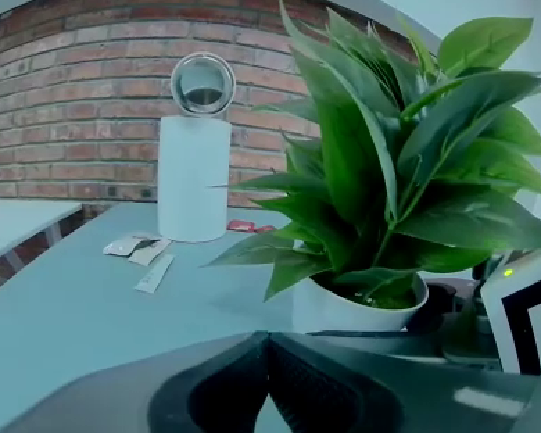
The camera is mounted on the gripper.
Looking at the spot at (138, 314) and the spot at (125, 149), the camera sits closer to the spot at (138, 314).
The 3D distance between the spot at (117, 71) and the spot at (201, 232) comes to 52.0 cm.
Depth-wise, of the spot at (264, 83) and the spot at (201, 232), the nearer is the spot at (201, 232).
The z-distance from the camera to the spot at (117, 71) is 42.9 cm.
